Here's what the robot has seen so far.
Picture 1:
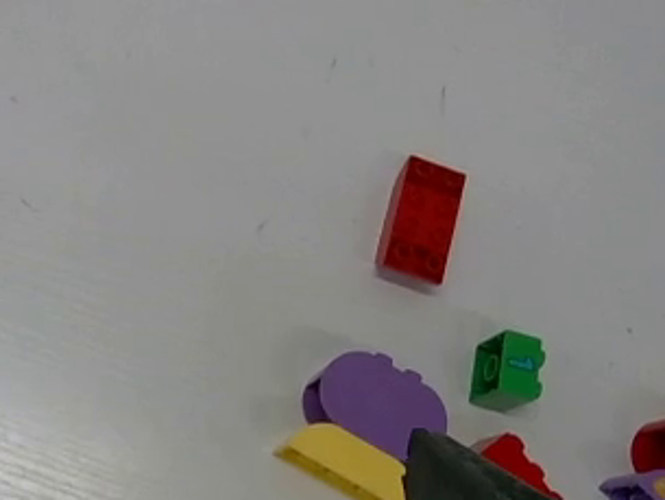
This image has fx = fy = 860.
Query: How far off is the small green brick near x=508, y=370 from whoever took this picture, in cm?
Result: 41.8 cm
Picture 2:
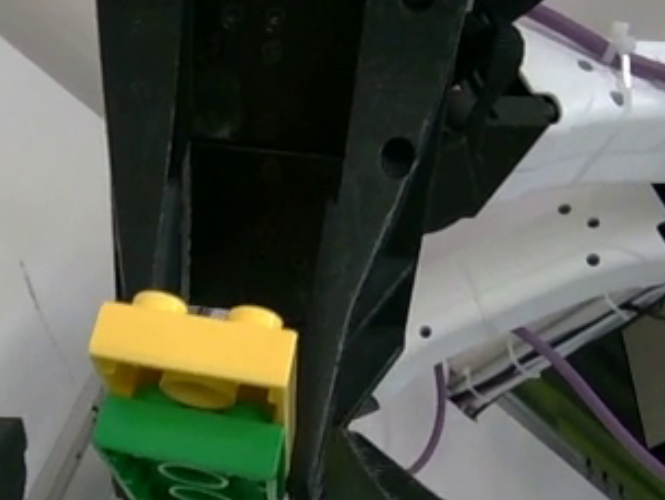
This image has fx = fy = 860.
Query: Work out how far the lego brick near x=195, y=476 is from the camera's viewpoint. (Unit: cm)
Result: 14.3 cm
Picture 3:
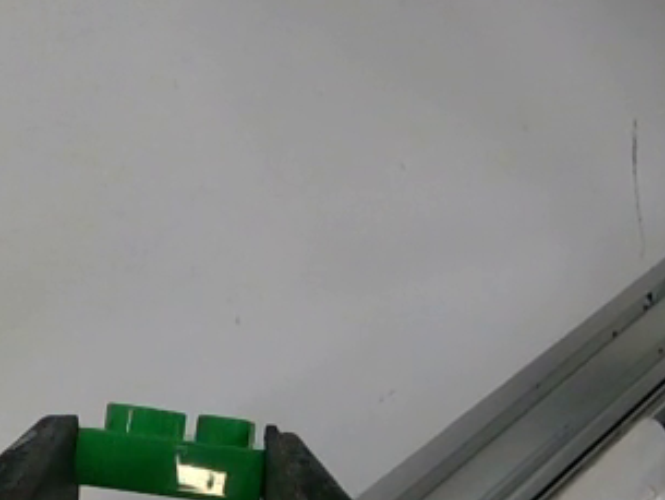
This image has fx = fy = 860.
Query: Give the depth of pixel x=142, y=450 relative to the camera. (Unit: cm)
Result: 13.3 cm
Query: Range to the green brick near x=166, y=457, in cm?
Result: 13.3 cm
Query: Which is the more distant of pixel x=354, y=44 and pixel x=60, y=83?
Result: Pixel x=354, y=44
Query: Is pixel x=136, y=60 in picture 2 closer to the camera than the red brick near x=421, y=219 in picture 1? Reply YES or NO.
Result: YES
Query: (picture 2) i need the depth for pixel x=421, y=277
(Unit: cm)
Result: 54.0 cm
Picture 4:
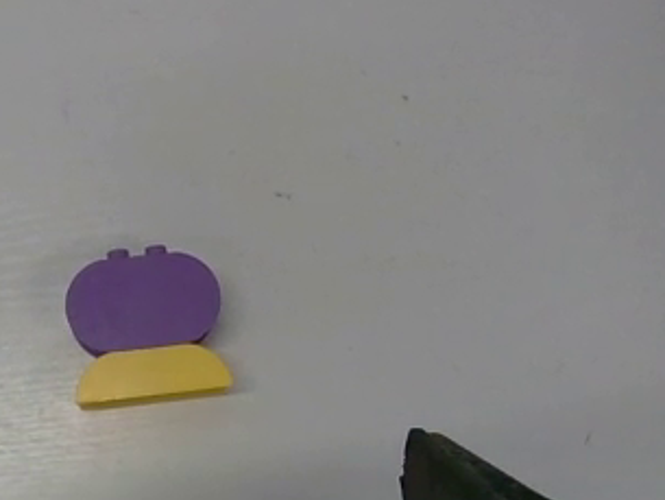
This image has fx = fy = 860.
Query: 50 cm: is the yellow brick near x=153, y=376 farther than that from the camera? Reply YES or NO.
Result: NO
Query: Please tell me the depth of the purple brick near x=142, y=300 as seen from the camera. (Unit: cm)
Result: 34.1 cm
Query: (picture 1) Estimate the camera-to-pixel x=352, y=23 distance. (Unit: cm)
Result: 49.9 cm
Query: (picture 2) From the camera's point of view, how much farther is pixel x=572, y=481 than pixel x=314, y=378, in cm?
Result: 80.8 cm
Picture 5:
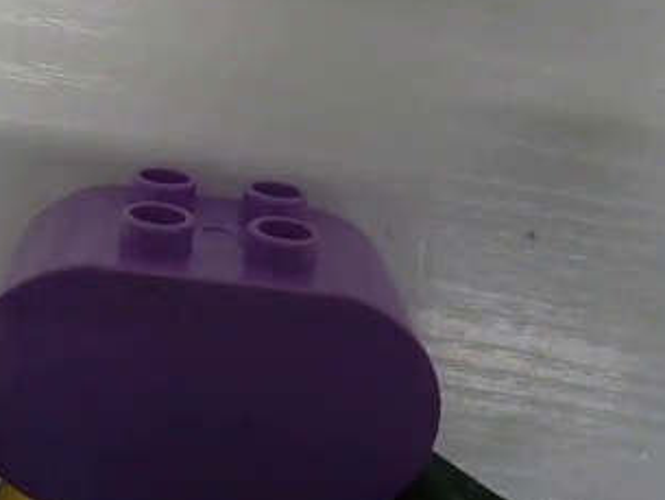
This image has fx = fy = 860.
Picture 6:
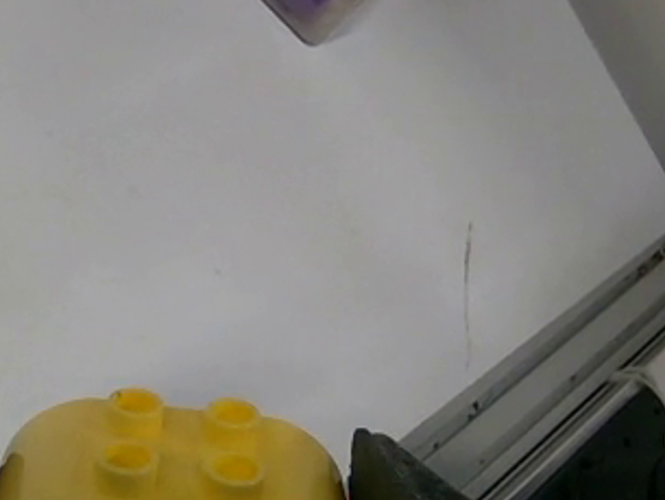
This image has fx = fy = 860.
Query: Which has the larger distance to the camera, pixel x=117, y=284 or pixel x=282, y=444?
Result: Pixel x=117, y=284
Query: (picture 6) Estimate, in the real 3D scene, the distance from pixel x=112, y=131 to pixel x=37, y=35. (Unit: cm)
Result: 6.4 cm
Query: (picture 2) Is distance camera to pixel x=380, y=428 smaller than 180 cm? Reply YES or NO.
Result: YES
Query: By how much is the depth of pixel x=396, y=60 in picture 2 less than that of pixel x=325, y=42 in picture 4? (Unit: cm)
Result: 23.3 cm
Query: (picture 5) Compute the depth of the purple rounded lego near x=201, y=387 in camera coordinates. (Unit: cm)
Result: 10.4 cm
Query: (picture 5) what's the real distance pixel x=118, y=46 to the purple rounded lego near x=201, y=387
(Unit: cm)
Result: 5.0 cm
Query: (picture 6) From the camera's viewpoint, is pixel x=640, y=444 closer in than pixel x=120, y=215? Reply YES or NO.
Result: NO
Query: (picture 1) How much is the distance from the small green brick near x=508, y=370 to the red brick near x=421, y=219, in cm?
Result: 8.7 cm
